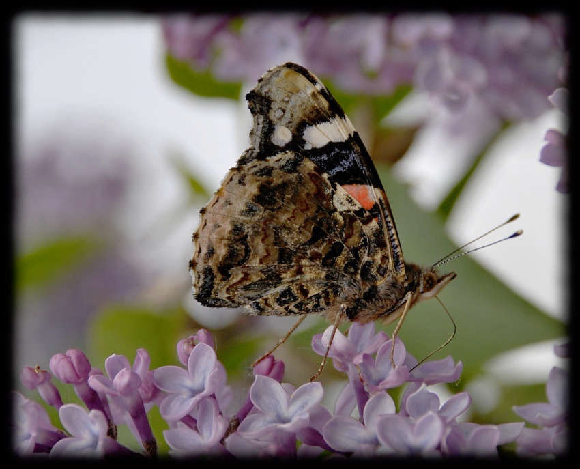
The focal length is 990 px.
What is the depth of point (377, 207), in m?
0.125
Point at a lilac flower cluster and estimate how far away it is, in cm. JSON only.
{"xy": [270, 409], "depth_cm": 10.6}
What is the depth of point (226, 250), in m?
0.129
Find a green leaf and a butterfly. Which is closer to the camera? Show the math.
Green leaf: pixel (462, 297), depth ≈ 15.5 cm
Butterfly: pixel (303, 218), depth ≈ 12.9 cm
Comparison: 12.9 < 15.5
Closer to the camera: butterfly
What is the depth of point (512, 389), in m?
0.175
